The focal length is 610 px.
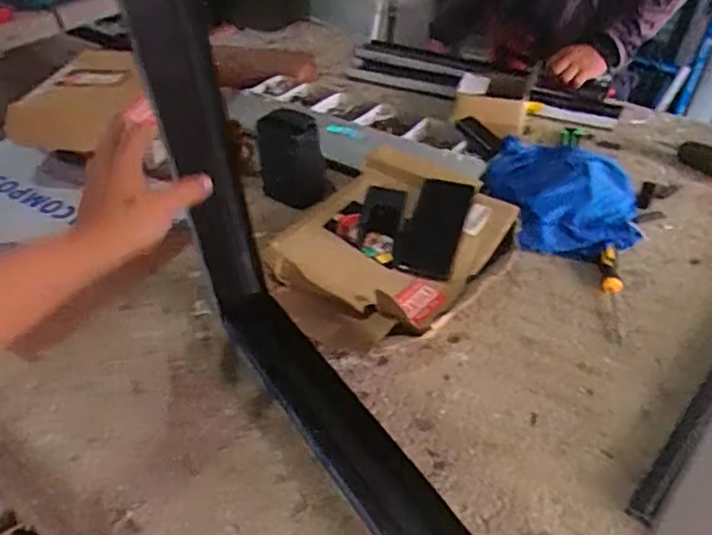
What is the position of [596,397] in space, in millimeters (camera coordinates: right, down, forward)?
(279, 151, 713)

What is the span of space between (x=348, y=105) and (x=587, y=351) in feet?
2.581

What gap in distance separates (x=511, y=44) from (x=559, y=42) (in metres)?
0.175

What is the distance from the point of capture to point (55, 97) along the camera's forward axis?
44.05 inches

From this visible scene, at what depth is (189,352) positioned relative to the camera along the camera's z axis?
0.776 meters

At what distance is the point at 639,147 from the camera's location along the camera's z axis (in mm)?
1146

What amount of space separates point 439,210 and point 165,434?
499 millimetres

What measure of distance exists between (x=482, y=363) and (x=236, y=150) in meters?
0.653

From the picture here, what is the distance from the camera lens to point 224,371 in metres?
0.751

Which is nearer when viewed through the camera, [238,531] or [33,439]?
[238,531]

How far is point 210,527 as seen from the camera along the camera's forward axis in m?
0.588

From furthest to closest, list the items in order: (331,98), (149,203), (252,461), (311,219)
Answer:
(331,98) → (311,219) → (252,461) → (149,203)

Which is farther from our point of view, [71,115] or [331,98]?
[331,98]

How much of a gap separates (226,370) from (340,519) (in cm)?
24.1

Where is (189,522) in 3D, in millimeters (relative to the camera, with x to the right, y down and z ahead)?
(-162, 247, 594)

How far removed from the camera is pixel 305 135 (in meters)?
1.039

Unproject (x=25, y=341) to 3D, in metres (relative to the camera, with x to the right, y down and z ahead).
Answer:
(-0.430, 0.096, 0.794)

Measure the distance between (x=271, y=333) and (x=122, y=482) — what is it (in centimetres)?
24.4

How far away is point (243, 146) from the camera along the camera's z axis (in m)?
1.127

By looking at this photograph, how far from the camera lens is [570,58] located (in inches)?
53.54

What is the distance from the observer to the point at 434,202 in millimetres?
936

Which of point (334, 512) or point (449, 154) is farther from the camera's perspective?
point (449, 154)

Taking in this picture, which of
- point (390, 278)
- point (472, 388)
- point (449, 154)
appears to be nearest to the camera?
point (472, 388)
